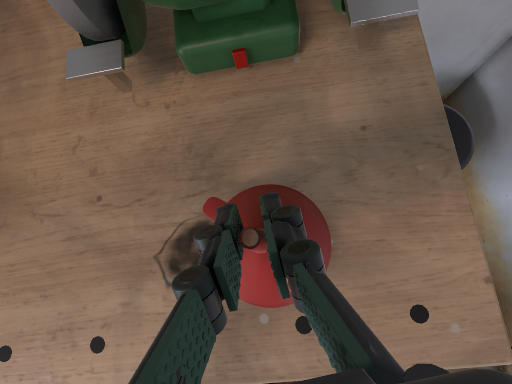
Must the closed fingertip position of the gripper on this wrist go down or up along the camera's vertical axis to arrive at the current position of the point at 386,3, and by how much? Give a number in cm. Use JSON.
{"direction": "up", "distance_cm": 19.1}

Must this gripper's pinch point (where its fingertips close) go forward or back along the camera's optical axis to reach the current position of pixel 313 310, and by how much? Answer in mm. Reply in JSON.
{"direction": "back", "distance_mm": 80}

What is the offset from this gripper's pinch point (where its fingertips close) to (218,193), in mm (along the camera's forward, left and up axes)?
(175, 44, 20)

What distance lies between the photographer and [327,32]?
366 millimetres

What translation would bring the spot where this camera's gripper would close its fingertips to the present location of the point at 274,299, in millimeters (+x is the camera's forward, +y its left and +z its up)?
(75, -18, -72)

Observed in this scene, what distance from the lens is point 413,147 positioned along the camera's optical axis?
32.5 cm

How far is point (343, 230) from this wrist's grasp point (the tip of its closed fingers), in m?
0.18

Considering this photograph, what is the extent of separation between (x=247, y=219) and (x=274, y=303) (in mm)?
84

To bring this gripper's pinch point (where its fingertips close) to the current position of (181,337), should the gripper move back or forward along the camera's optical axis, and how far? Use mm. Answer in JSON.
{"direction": "back", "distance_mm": 80}

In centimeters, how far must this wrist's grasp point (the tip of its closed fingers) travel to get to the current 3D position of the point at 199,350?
8.1

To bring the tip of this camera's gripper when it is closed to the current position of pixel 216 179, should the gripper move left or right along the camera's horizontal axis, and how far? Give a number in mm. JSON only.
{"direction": "left", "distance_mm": 47}

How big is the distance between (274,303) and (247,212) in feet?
0.28

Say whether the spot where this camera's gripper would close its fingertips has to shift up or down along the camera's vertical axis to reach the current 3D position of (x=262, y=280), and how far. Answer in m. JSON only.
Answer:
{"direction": "down", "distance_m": 0.049}

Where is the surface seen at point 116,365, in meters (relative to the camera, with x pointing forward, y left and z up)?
(0.320, 0.159, -0.198)

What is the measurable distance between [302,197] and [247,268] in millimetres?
88

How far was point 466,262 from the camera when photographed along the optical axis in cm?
29.6

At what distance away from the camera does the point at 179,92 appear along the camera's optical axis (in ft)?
1.24

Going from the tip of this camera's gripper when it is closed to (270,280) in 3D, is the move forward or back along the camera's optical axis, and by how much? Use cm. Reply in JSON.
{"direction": "forward", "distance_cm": 5.5}

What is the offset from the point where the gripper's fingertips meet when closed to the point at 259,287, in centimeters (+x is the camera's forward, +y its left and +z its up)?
(6.4, -0.5, -5.7)

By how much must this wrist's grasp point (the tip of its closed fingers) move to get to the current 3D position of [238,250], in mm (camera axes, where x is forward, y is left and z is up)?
(-11, 8, -11)
